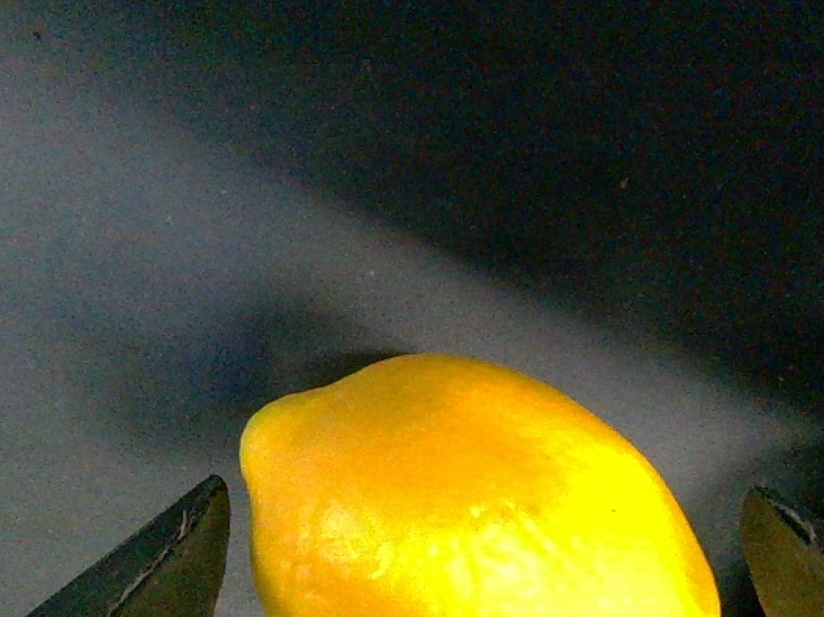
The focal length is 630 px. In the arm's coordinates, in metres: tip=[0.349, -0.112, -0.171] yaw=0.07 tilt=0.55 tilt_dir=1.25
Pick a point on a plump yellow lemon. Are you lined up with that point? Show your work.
Plump yellow lemon: at (480, 528)
Spot straight below the gripper: (482, 503)
Offset right in the picture ~ -0.008 m
Offset up in the picture ~ 0.004 m
Picture right, in the arm's axes = (cos(yaw), sin(yaw)) = (cos(0.07), sin(0.07)) = (0.998, 0.070)
Picture up, in the arm's axes = (-sin(yaw), cos(yaw)) = (-0.070, 0.998)
Move = offset right * picture right + offset up * picture up = -0.008 * (0.998, 0.070) + 0.004 * (-0.070, 0.998) = (-0.008, 0.003) m
Target = tip + move = (0.349, -0.112) + (-0.008, 0.003) = (0.341, -0.109) m
Length of the move = sqrt((-0.008)**2 + 0.003**2) = 0.009 m
Lined up (within 0.02 m)? 0.009 < 0.02, so yes
